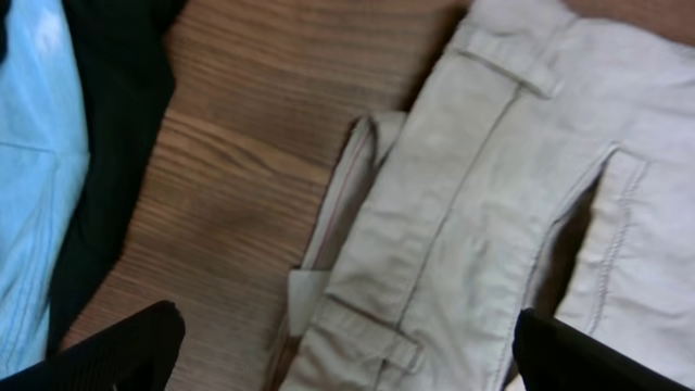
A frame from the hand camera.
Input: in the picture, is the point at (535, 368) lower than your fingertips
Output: Yes.
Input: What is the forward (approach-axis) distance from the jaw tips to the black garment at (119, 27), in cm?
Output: 12.5 centimetres.
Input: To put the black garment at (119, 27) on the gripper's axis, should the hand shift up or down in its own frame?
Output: It's up in the gripper's frame.
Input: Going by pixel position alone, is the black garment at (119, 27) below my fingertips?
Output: No.
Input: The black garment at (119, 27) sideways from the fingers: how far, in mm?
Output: Should be 115 millimetres left.
